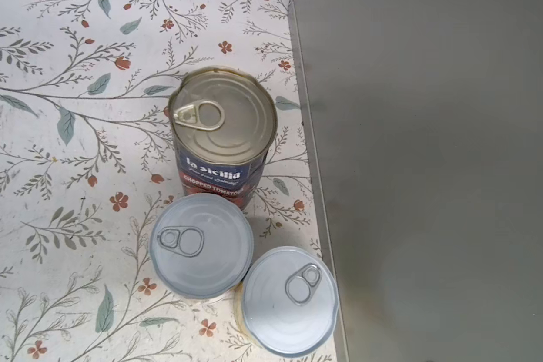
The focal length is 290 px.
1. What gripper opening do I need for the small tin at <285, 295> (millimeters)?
75 millimeters
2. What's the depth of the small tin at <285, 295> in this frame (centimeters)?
21.8 centimeters
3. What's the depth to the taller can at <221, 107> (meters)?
0.203 meters
